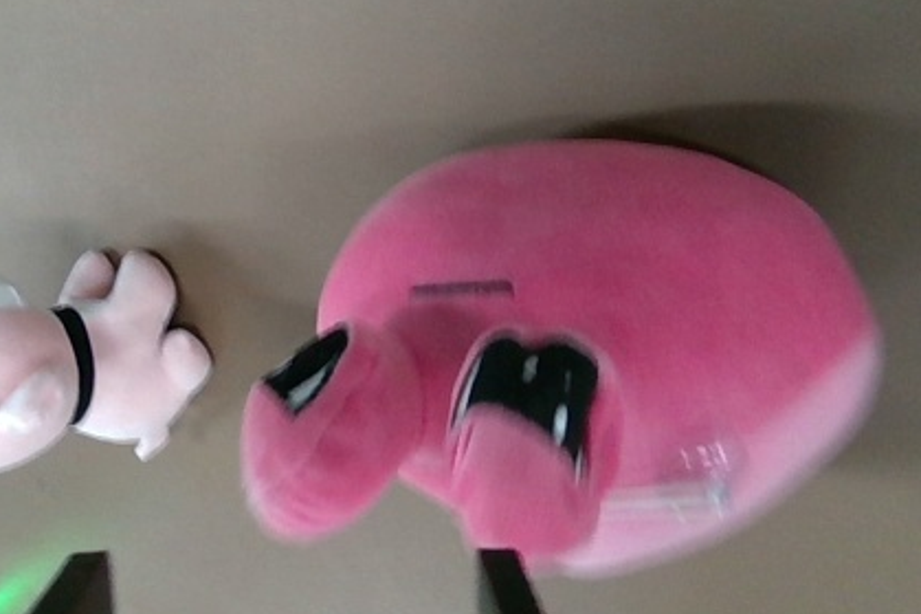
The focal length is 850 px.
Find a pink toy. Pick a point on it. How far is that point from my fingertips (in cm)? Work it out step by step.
Where the fingertips would meet: pixel (294, 582), depth ≈ 16.4 cm
Pink toy: pixel (609, 357), depth ≈ 22.7 cm
Forward = object depth − fingertip depth = 22.7 − 16.4 = 6.3 cm
Right of the fingertips ≈ 8.0 cm
Down from the fingertips ≈ -3.7 cm
Total distance = √(forward² + right² + down²) = √(6.3² + 8.0² + (-3.7)²) = 10.8 cm
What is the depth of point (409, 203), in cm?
29.0
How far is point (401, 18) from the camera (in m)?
0.37
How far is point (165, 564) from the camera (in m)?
0.71
